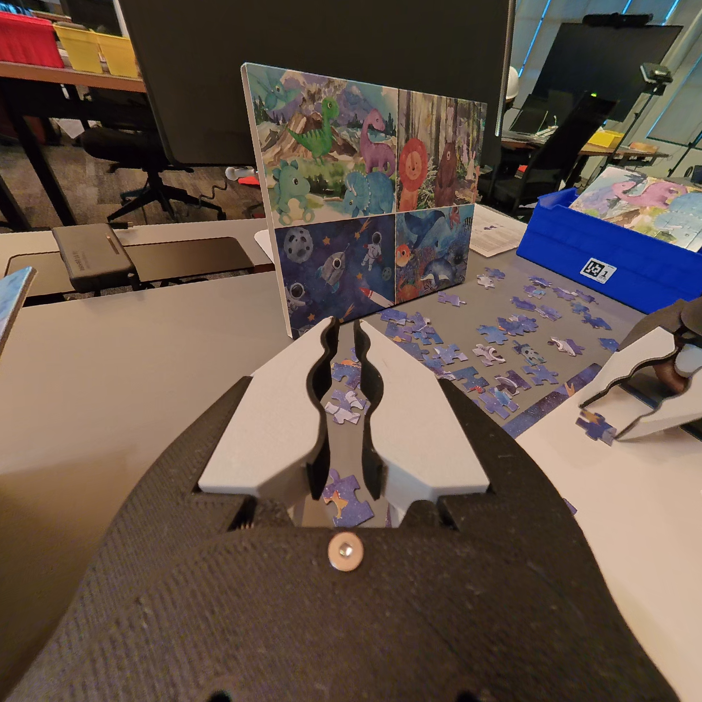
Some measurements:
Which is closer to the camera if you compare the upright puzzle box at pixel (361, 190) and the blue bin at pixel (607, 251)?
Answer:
Closer: the upright puzzle box
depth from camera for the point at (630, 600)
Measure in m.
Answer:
Depth: 0.187 m.
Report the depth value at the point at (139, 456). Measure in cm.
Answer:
Somewhere near 20.6 cm.
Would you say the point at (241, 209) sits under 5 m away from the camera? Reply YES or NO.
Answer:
YES
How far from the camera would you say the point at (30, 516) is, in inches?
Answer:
Around 6.8 in.
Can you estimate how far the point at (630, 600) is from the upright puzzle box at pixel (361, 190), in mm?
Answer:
Looks like 380 mm.
